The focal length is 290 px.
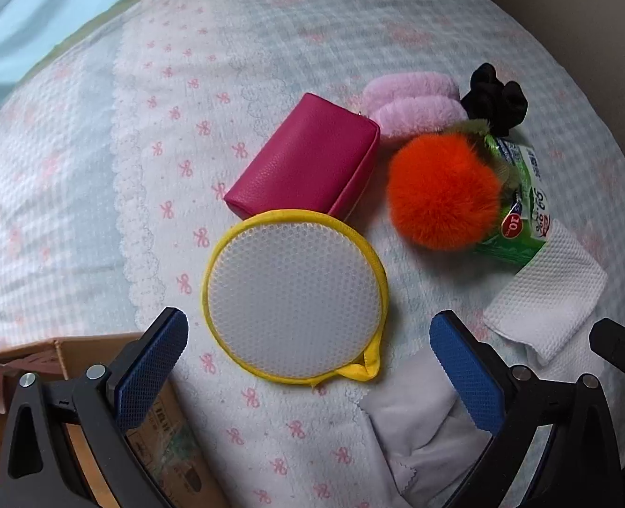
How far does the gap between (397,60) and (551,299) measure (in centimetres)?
25.0

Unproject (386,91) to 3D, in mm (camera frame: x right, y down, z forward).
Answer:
(52, -112, 174)

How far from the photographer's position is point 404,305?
18.5 centimetres

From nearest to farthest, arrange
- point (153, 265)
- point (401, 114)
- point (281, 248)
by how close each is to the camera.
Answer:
point (281, 248)
point (401, 114)
point (153, 265)

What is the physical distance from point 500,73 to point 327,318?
0.973 feet

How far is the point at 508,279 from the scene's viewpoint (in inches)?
7.14

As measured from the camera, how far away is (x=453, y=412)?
0.168 metres

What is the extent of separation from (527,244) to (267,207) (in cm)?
17.3

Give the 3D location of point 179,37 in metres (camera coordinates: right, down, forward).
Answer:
(-0.157, -0.248, 0.239)

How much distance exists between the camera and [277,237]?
5.80 inches

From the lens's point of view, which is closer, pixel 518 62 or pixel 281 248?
pixel 281 248

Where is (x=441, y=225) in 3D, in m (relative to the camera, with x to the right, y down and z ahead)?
(0.071, -0.015, 0.147)

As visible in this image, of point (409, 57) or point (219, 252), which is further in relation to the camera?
point (409, 57)

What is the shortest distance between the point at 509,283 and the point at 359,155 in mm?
144

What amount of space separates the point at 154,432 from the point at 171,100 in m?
0.272

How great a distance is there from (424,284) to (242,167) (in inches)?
6.24

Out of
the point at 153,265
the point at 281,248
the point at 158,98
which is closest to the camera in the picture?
the point at 281,248

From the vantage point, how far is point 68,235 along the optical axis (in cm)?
20.9

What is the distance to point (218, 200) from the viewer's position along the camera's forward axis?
8.11 inches

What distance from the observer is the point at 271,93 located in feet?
0.718

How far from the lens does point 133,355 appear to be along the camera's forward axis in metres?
0.077

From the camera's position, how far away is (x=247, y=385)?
0.183 metres

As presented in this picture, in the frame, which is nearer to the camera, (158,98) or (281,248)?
(281,248)
